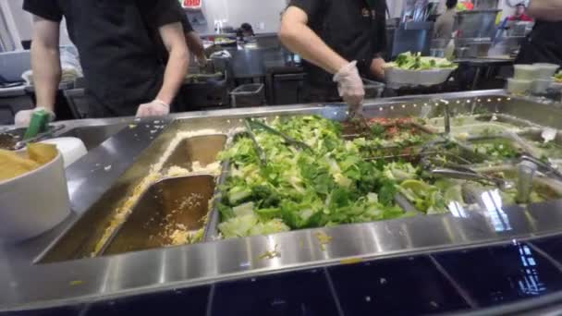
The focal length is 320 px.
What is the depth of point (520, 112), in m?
0.98
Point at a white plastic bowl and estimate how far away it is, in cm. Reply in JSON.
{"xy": [415, 77], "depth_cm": 103.3}
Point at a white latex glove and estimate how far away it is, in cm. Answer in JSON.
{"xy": [350, 86], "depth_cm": 94.4}
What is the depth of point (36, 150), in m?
0.48
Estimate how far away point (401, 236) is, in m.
0.44
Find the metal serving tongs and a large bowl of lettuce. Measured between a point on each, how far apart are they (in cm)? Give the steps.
Metal serving tongs: pixel (471, 176), depth ≈ 61.4 cm
Large bowl of lettuce: pixel (417, 70), depth ≈ 102.0 cm
Offset in the image plane ≈ 32.1 cm
Depth offset = 102.0 - 61.4 = 40.6 cm
Straight-line distance = √(offset in the image plane² + depth offset²) = √(32.1² + 40.6²) = 51.8 cm
